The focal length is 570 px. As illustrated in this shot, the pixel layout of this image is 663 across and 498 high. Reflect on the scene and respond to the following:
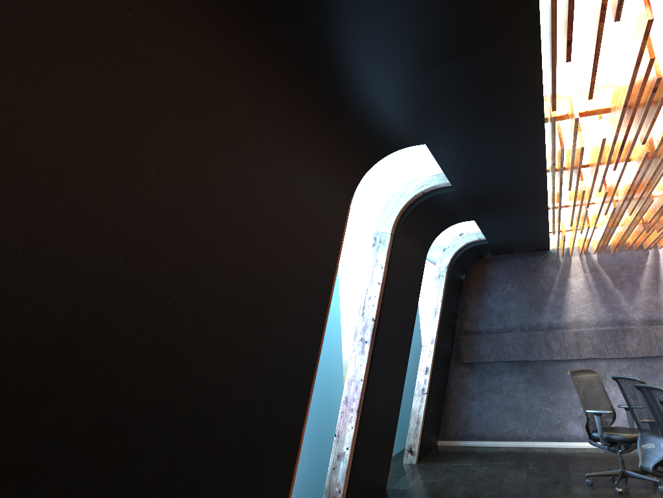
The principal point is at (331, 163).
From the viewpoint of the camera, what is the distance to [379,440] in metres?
6.07

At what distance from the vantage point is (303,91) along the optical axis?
126 inches

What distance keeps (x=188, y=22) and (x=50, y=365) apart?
1.40 meters

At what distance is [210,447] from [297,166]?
1.64 metres

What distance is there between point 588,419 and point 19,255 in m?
6.64

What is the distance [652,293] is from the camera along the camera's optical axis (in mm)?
9055

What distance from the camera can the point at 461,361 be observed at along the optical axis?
9.75 m

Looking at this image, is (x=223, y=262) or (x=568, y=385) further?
(x=568, y=385)

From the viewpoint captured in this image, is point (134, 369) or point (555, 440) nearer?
point (134, 369)

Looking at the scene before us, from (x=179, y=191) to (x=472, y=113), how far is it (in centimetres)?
216

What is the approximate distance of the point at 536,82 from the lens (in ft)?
11.3

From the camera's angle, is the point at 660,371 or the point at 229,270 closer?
the point at 229,270

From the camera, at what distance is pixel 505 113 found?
3.88 metres

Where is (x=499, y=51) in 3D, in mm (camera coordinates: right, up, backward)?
(911, 607, -3079)

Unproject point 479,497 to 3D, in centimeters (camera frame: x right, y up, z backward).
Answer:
(159, -358, -612)

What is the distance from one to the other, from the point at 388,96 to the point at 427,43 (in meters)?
0.64

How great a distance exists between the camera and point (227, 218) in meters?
2.91

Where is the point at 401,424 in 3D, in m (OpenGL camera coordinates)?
(1.17, -4.32, -9.42)

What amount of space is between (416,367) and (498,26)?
9422 mm

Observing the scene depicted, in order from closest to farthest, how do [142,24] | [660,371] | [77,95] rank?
[77,95] < [142,24] < [660,371]

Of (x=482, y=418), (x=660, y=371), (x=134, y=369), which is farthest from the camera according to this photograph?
(x=482, y=418)

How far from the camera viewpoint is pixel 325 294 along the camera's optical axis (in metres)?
4.23

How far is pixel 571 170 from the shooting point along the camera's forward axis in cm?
479
